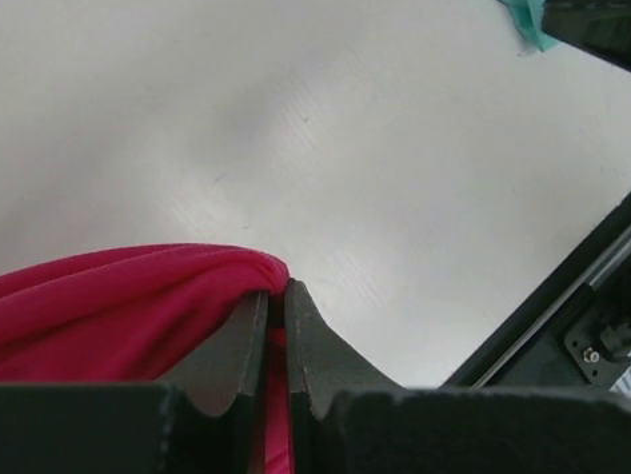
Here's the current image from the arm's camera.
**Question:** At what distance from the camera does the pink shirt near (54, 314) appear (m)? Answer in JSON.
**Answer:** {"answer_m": 0.13}

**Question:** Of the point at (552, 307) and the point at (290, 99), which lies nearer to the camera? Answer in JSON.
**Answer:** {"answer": "point at (290, 99)"}

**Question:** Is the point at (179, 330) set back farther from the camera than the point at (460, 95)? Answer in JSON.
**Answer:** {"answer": false}

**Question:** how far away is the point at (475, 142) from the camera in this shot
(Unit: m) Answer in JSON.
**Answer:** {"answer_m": 0.47}

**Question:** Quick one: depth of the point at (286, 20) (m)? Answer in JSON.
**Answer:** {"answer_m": 0.41}

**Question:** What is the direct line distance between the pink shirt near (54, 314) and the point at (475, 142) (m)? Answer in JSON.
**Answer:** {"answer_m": 0.41}

